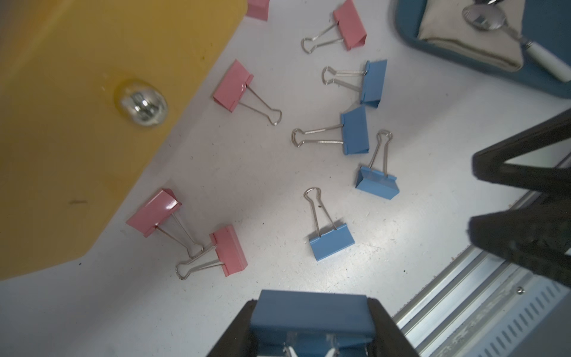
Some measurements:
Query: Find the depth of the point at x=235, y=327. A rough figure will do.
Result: about 7 centimetres
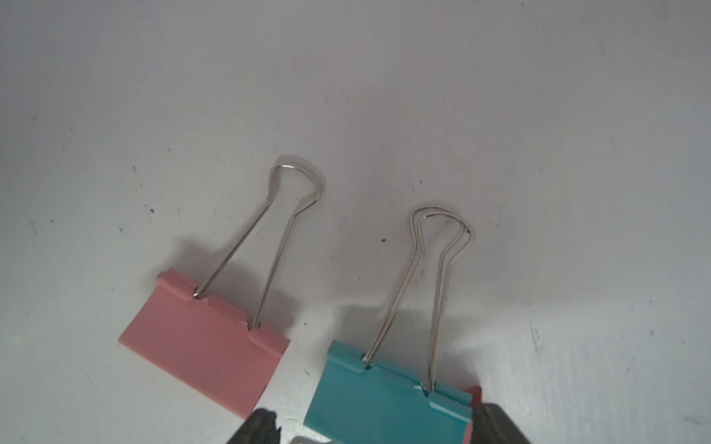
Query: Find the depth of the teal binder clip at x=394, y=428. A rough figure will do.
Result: about 11 centimetres
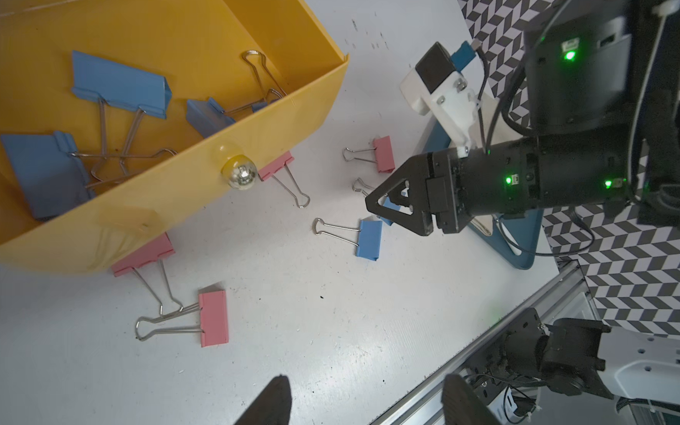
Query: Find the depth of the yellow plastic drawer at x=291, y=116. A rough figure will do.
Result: about 20 centimetres
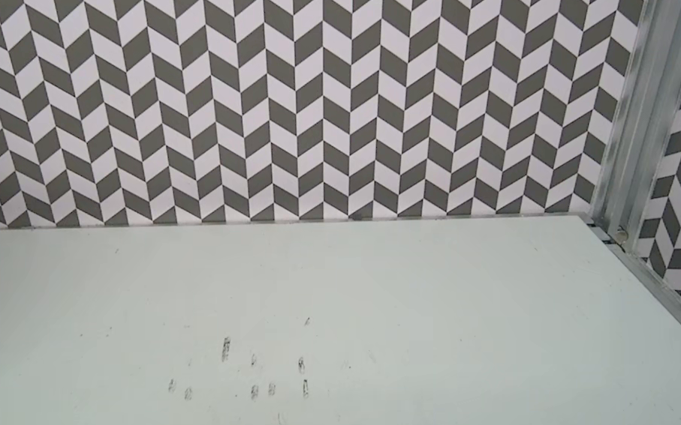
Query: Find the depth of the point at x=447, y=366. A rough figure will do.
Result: about 32 centimetres
